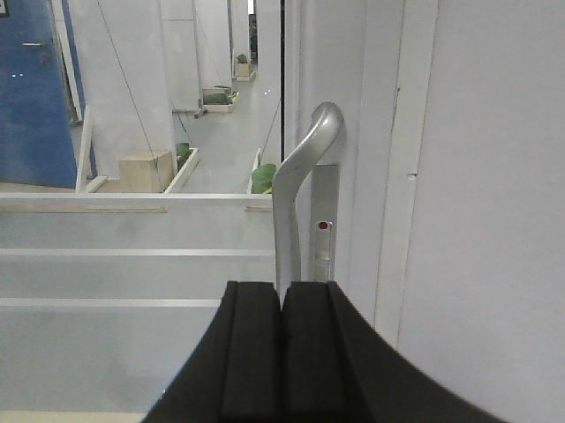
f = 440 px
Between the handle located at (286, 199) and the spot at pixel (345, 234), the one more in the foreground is the handle located at (286, 199).
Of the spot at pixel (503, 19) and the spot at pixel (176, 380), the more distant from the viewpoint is the spot at pixel (503, 19).
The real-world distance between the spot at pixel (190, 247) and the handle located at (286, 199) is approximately 17 centimetres.
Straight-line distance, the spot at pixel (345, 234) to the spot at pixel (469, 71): 20 centimetres.
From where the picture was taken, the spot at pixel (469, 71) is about 41 centimetres away.
